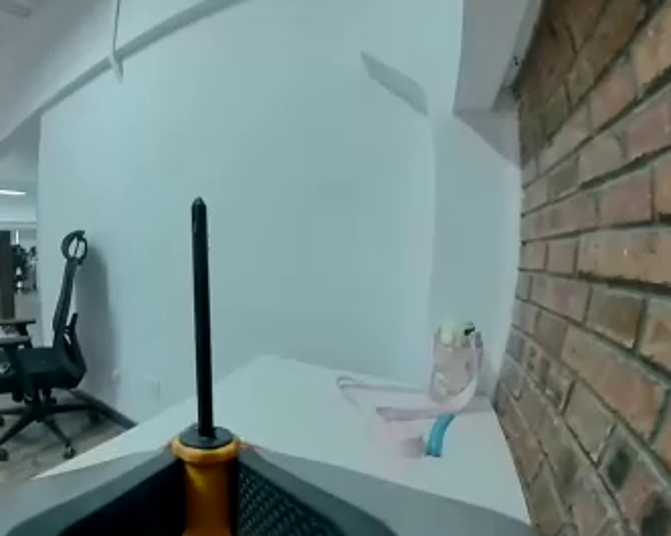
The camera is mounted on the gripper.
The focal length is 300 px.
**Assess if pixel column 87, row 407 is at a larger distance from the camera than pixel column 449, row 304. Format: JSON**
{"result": true}

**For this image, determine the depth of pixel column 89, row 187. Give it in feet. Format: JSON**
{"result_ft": 4.2}

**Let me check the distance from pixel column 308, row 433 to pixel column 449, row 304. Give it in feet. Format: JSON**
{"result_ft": 1.5}

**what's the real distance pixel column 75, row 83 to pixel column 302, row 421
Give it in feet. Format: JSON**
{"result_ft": 7.2}

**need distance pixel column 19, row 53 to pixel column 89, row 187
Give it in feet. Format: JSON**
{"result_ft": 6.8}

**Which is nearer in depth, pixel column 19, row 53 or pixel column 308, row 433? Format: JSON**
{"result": "pixel column 308, row 433"}

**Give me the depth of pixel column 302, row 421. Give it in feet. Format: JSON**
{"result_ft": 1.7}

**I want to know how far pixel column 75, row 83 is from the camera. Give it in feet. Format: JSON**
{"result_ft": 4.2}

